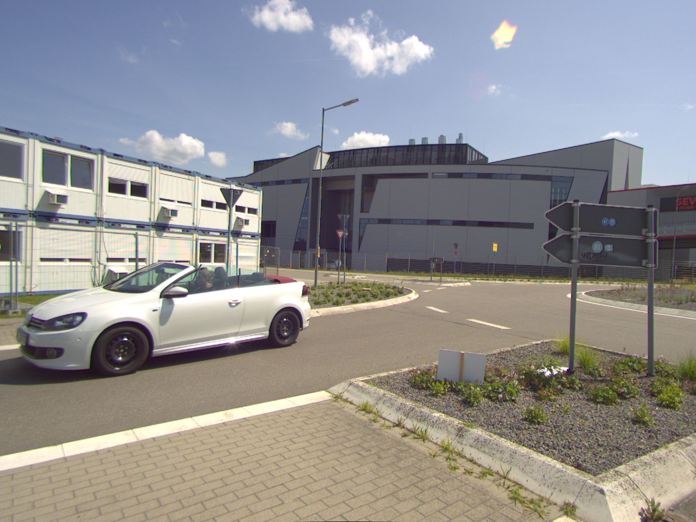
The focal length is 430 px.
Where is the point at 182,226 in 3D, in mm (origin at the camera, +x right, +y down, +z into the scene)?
(-8163, -1607, 21183)

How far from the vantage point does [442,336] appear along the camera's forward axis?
804 centimetres

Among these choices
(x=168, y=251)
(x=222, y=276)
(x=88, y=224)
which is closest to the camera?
(x=222, y=276)

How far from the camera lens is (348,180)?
2637 inches

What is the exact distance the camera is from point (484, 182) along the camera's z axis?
56540 mm

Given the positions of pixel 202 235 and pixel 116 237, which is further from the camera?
pixel 202 235

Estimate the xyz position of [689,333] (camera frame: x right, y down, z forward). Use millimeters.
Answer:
(7171, 1466, 8935)

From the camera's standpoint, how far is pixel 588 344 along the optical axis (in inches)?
276

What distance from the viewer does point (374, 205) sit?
199 feet

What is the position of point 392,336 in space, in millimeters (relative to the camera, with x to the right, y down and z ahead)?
(816, 1325, 7784)

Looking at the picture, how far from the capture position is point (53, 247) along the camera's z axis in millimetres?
16171

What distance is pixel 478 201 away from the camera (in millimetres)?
56645

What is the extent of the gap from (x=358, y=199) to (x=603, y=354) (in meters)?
56.3

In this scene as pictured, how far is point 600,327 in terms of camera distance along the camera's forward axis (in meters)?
9.54

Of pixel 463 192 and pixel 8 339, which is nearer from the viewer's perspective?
pixel 8 339

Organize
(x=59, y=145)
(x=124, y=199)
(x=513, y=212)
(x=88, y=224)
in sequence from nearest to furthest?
1. (x=59, y=145)
2. (x=88, y=224)
3. (x=124, y=199)
4. (x=513, y=212)

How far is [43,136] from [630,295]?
23.2 meters

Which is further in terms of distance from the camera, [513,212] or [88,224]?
[513,212]

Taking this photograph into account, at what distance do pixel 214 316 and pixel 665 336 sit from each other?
28.4ft

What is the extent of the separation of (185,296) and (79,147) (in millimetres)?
14438

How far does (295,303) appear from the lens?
7.35 metres

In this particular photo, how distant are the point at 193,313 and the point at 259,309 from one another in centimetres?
111

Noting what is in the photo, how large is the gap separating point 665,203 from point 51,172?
7385 cm
